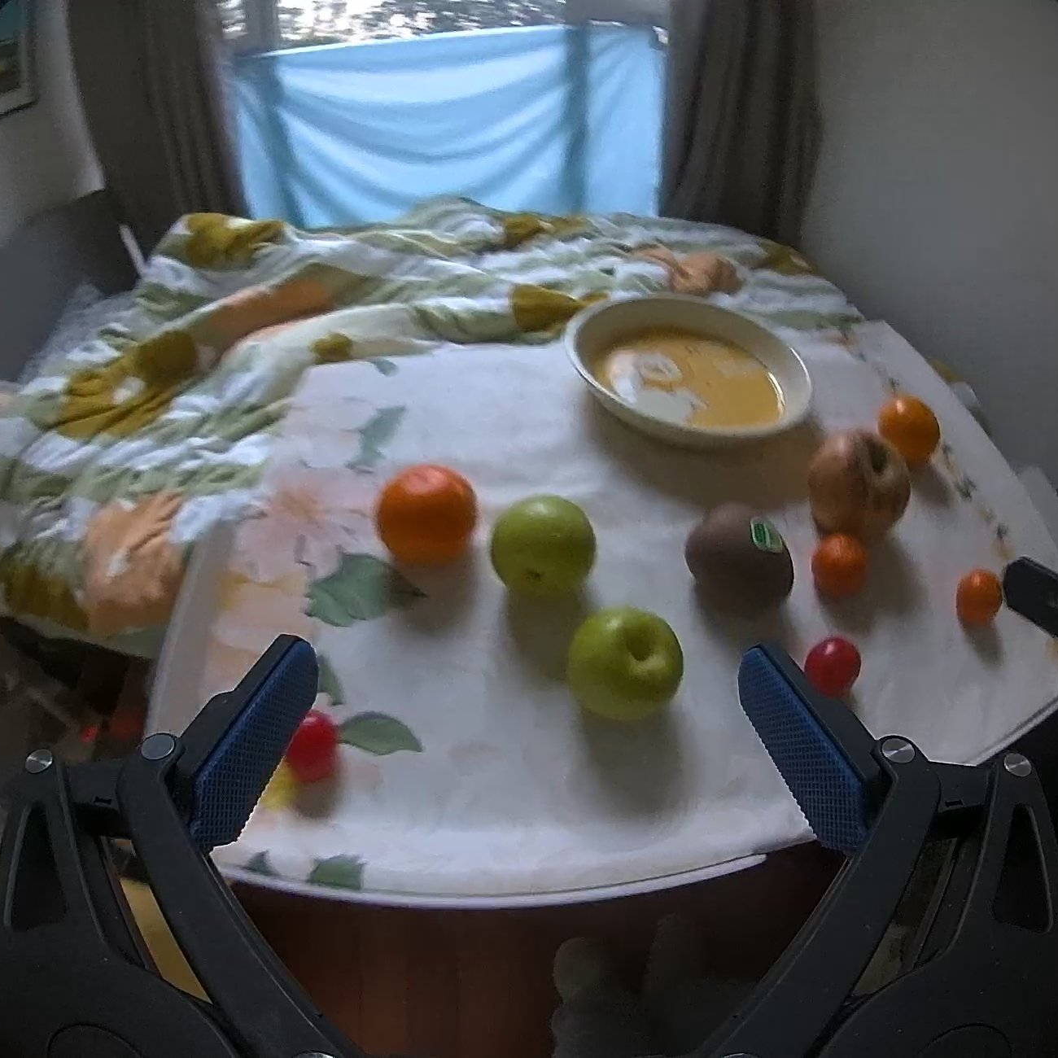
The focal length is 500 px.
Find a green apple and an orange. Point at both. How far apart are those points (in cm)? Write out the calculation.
Green apple: pixel (626, 659), depth ≈ 19.4 cm
Orange: pixel (427, 512), depth ≈ 25.4 cm
Gap across the image ≈ 10.9 cm
Depth gap = 25.4 - 19.4 = 6.0 cm
Total distance = √(gap across the image² + depth gap²) = √(10.9² + 6.0²) = 12.4 cm
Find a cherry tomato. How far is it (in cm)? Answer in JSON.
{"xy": [834, 659], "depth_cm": 20.8}
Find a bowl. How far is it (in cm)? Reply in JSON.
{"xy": [604, 325], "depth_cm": 41.7}
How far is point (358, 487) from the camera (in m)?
0.320
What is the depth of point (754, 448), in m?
0.343
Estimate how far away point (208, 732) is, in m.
0.068
